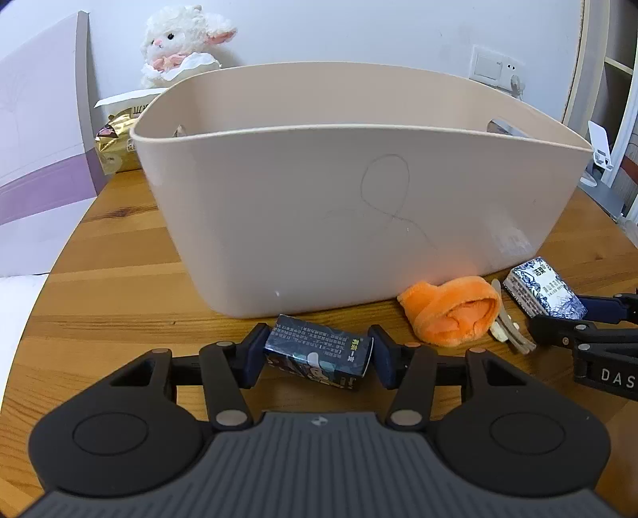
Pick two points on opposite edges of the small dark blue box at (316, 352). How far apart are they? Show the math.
Physical size: about 4.8 cm
Edge pixels: (267, 340), (367, 365)
Apparent size = sqrt((367 - 267)^2 + (365 - 340)^2) = 103 px
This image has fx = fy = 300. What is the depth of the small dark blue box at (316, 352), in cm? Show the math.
Distance from the camera = focal length * physical size / apparent size = 300 * 4.8 / 103 = 14.0 cm
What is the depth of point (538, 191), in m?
0.14
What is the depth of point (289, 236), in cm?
12.4
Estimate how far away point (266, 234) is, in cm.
12.2
